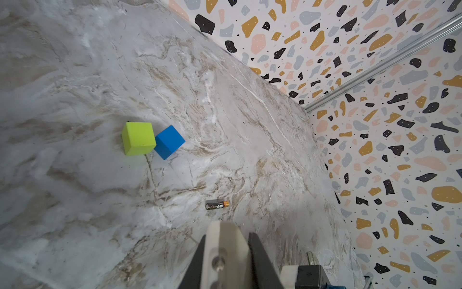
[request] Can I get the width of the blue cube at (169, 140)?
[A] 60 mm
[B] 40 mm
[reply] B
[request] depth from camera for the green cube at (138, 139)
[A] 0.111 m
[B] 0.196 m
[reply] B
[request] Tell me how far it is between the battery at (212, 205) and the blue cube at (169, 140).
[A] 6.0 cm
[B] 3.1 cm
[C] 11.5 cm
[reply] C
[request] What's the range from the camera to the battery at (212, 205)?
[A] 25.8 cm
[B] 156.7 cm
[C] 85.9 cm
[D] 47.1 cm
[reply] A
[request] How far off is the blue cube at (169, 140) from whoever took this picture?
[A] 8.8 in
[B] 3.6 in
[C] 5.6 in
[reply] A
